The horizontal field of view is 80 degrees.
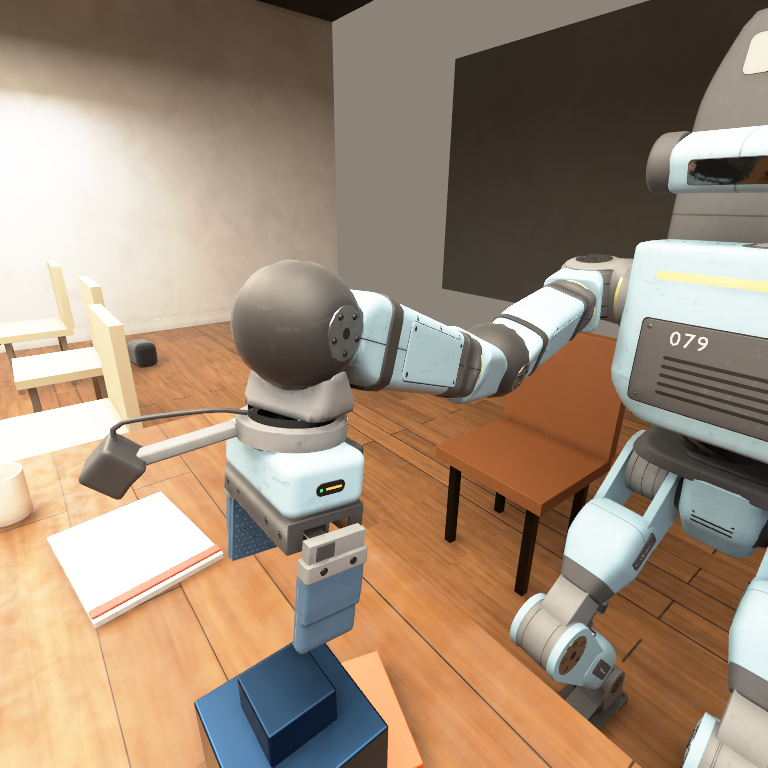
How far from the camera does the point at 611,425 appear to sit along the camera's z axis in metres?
1.669

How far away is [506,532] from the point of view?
2014mm

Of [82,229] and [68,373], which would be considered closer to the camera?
[68,373]

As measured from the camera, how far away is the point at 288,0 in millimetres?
4760

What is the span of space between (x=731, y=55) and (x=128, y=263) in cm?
515.6

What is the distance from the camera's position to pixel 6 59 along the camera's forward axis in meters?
3.768

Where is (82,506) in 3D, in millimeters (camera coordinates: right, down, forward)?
(-606, 246, 921)

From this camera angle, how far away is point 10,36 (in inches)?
147.39

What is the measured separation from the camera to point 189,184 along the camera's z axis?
4875 mm

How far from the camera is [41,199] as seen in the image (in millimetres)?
4161

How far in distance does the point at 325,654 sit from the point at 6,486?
802 millimetres

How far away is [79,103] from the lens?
413.1 cm

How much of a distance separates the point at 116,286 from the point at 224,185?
5.237 ft

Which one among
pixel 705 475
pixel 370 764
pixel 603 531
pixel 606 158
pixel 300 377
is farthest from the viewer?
pixel 606 158

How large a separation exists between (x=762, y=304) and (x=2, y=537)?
4.259 ft

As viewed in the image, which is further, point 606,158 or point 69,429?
point 606,158

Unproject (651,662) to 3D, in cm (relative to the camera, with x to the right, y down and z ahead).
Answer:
(84.3, 87.8, 144.5)

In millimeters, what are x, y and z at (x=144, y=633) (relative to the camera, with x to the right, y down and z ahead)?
(-341, 355, 652)

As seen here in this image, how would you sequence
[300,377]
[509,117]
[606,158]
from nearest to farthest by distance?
[300,377] → [606,158] → [509,117]

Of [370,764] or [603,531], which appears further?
[603,531]

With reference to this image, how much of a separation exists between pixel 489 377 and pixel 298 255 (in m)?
5.744

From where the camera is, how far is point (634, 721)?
127.8 cm

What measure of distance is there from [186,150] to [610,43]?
479.7 centimetres
